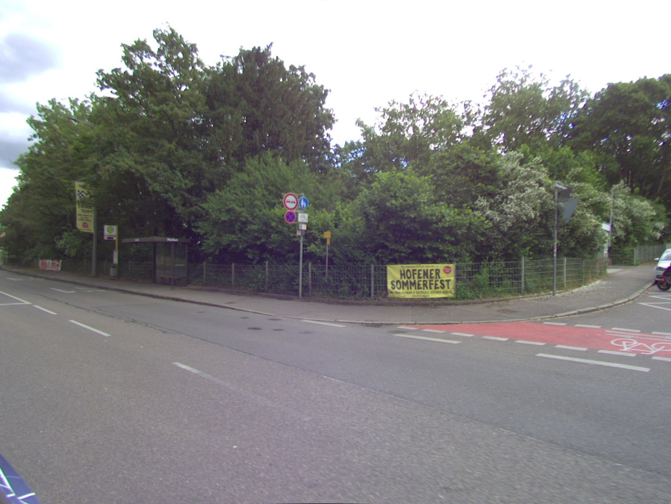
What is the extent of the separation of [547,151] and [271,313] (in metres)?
16.7

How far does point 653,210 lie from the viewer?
28.9 meters

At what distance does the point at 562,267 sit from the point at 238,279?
12.6 meters

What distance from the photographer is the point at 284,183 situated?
19.3 meters

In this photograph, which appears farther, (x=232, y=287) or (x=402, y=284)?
(x=232, y=287)

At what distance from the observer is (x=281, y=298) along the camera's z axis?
49.2ft

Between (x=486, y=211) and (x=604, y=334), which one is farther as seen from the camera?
(x=486, y=211)

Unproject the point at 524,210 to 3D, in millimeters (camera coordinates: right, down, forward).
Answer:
(5835, -1241, 13134)

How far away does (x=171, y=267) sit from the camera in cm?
2398

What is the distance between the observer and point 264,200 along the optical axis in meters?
17.7

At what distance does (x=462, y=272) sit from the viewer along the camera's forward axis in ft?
43.8

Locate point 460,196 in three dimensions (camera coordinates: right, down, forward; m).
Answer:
(4.31, -1.87, 14.56)

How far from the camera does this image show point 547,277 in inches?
585

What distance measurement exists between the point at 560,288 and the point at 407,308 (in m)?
6.05

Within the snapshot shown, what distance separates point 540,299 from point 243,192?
40.7ft

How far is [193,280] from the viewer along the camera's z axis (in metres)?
20.8

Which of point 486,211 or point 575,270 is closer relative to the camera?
point 486,211

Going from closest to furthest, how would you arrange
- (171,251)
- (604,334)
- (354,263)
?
(604,334) < (354,263) < (171,251)

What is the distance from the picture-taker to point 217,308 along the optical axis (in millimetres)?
13619

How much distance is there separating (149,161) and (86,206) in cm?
1108

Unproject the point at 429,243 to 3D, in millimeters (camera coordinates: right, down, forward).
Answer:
(2867, -244, 12863)

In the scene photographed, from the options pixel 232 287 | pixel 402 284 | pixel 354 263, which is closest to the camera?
pixel 402 284

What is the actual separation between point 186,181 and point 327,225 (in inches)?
332
